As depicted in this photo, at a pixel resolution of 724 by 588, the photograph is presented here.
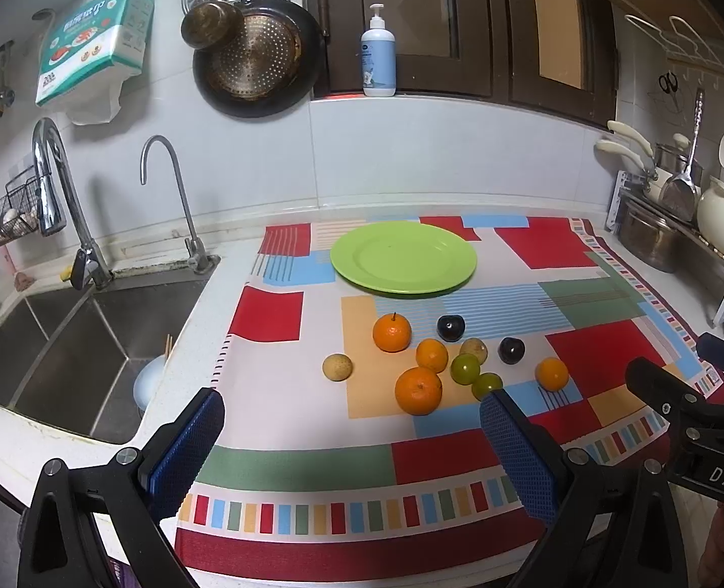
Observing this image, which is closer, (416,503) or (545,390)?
(416,503)

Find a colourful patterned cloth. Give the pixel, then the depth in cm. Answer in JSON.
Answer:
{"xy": [583, 358], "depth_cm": 29.1}

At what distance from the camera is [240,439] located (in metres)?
0.233

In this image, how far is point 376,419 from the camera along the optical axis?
25.3cm

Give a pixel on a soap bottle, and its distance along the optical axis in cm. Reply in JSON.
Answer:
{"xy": [378, 55], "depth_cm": 41.5}

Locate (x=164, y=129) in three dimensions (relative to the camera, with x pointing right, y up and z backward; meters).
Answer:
(-0.367, 0.313, -0.436)

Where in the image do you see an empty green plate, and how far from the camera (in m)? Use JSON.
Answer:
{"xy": [402, 258], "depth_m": 0.470}

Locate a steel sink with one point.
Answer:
(77, 353)

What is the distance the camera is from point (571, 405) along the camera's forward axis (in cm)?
24.3

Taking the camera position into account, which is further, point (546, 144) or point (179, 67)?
point (546, 144)

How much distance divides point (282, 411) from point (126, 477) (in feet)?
0.720

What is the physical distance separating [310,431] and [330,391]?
0.046 metres

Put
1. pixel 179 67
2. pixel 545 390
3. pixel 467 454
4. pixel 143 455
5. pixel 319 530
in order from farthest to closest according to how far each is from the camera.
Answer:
pixel 179 67
pixel 545 390
pixel 467 454
pixel 319 530
pixel 143 455

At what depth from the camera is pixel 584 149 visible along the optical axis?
510mm

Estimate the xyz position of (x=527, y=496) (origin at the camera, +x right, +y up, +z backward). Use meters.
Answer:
(0.047, -0.056, -0.064)

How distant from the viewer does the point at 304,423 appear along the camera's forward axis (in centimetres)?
25.0

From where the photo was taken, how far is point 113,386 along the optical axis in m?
0.507

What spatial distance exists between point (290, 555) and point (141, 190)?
664 millimetres

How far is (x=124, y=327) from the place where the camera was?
0.529 m

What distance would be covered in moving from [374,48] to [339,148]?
7.83 inches

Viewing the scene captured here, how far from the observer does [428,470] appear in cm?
21.1
